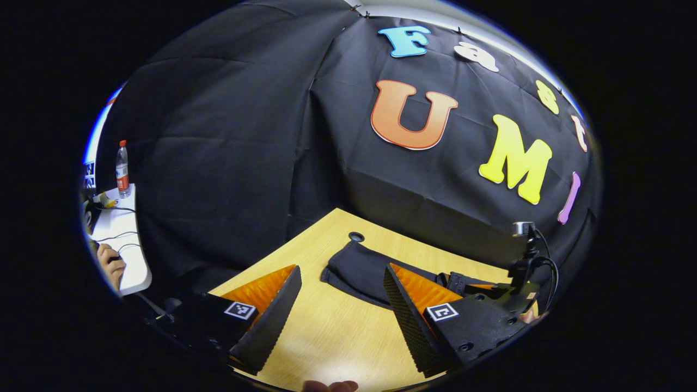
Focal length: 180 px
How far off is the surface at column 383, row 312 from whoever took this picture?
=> 0.270 m
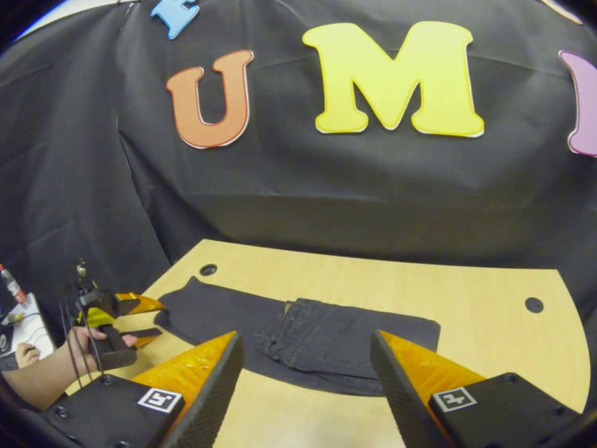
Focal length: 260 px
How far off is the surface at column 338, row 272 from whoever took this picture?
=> 0.630 m
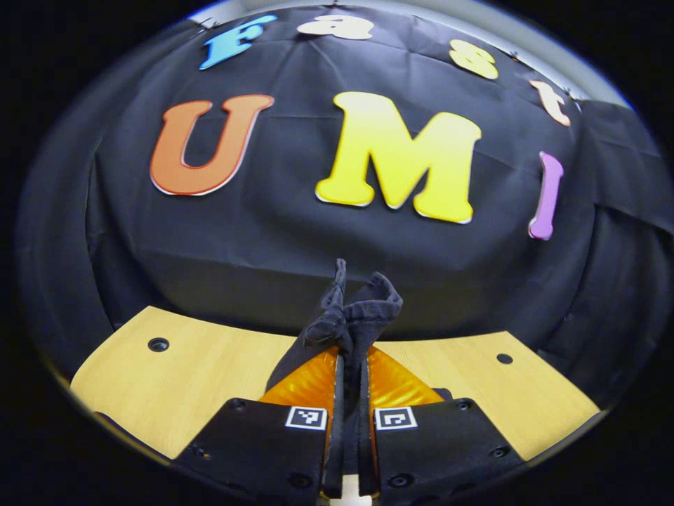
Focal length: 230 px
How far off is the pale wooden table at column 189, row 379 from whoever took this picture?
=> 0.267 m
